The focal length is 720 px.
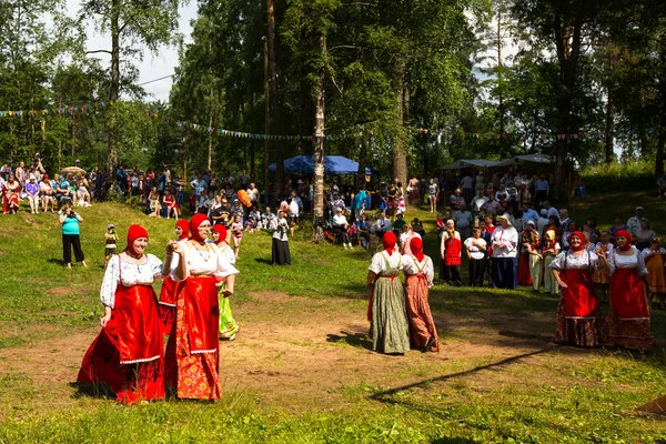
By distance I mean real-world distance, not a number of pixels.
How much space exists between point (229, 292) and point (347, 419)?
1858 millimetres

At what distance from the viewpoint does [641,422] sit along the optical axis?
6.84 m

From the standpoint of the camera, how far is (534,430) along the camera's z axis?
21.2 feet

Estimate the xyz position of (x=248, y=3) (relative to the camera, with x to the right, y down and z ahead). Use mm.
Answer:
(-4513, -11593, 38500)

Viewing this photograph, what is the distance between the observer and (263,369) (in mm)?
8875

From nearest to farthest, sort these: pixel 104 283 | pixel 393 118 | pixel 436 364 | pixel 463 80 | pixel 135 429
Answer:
pixel 135 429 < pixel 104 283 < pixel 436 364 < pixel 393 118 < pixel 463 80

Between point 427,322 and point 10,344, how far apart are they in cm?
581

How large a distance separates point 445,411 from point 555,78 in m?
25.2

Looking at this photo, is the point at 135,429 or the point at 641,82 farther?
the point at 641,82

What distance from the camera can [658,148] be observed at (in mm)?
31734

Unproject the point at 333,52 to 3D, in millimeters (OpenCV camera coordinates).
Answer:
(20, -6014, 25734)

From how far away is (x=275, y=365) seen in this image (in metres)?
9.07

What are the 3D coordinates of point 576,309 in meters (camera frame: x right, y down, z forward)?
(3.65, 1.31, 10.86)

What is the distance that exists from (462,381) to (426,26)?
725 inches

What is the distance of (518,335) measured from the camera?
38.6 ft

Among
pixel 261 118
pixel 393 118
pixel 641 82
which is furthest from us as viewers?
pixel 261 118

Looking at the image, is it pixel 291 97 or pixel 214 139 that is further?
pixel 214 139

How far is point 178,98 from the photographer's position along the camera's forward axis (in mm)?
55281

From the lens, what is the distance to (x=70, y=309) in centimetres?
1281

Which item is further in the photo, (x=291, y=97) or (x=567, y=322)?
(x=291, y=97)

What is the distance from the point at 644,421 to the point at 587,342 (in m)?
3.97

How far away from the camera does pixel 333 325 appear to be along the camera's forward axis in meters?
12.2

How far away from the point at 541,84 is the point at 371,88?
1243cm
